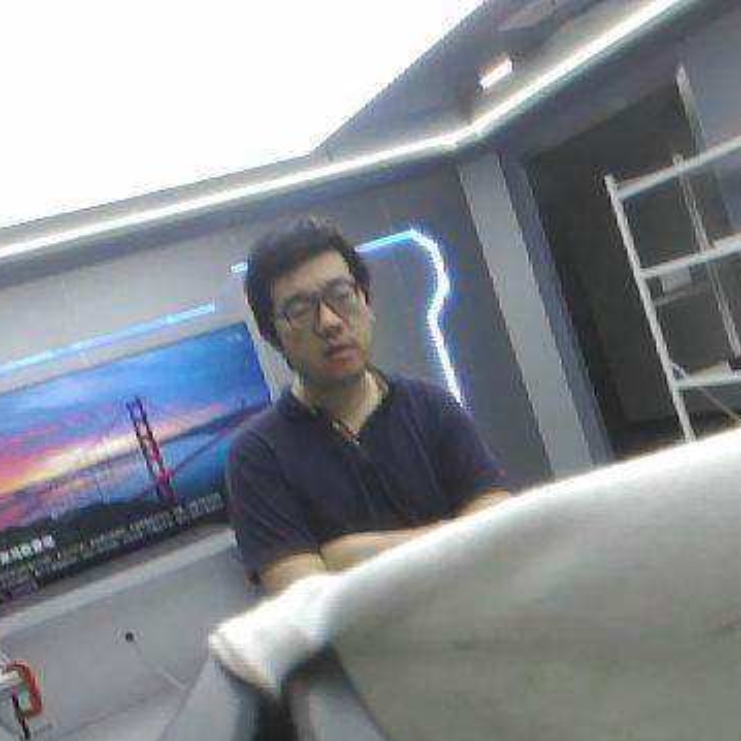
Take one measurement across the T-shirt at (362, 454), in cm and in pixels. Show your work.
Real span ≈ 40.8 cm
Opposite edges: (230, 494), (471, 423)
Apparent span = √((471 - 230)² + (494 - 423)²) = 251 px
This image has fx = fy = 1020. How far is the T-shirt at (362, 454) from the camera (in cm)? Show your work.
Distance from the camera = focal length × real span / apparent span = 1020 × 40.8 / 251 = 165.8 cm
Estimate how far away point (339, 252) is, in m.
1.520
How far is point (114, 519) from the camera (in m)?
5.527
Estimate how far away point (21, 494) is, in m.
5.396
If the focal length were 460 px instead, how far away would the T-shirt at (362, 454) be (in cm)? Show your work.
Distance from the camera = focal length × real span / apparent span = 460 × 40.8 / 251 = 74.8 cm
